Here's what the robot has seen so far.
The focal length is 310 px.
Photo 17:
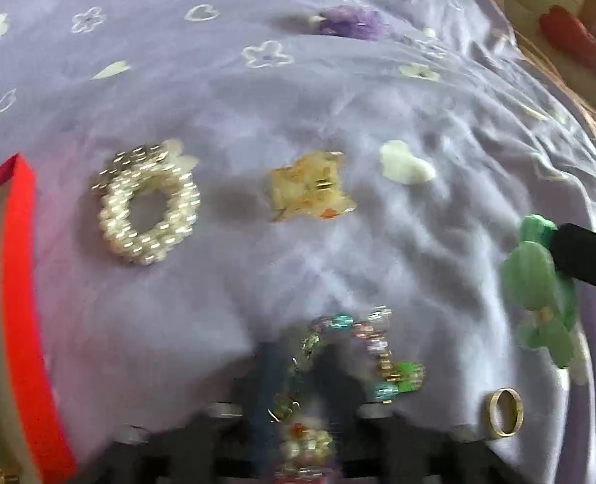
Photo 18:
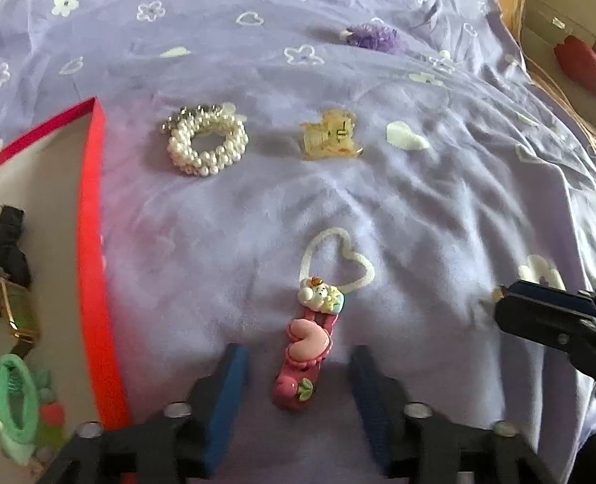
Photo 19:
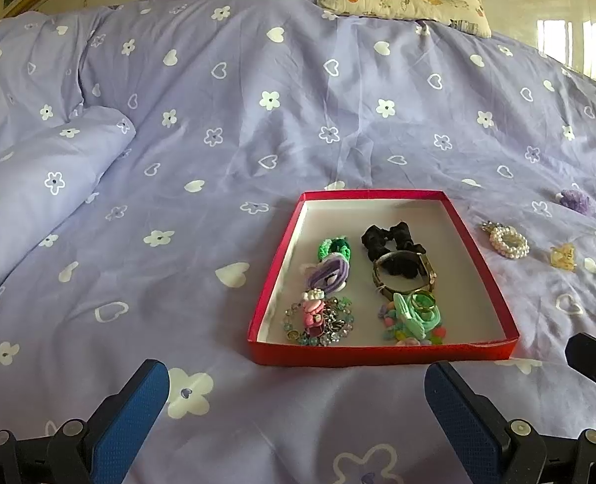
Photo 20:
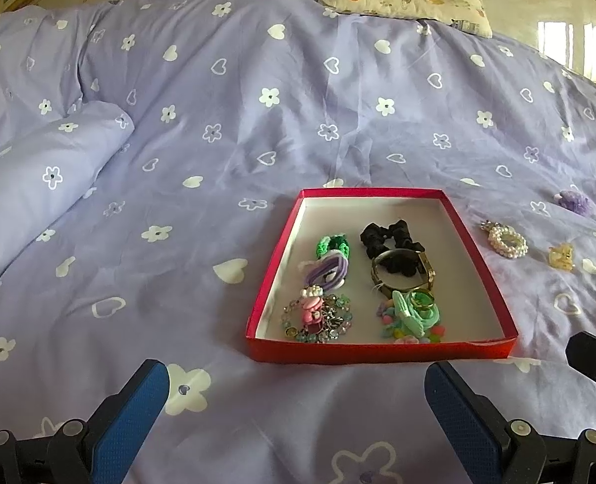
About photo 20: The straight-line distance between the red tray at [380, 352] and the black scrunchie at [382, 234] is eighteen centimetres.
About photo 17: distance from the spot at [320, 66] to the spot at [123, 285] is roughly twenty-two centimetres
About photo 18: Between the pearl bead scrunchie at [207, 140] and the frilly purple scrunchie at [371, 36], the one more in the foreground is the pearl bead scrunchie.
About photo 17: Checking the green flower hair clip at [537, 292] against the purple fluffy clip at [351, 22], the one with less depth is the green flower hair clip.
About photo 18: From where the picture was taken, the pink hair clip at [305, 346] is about eleven centimetres away.
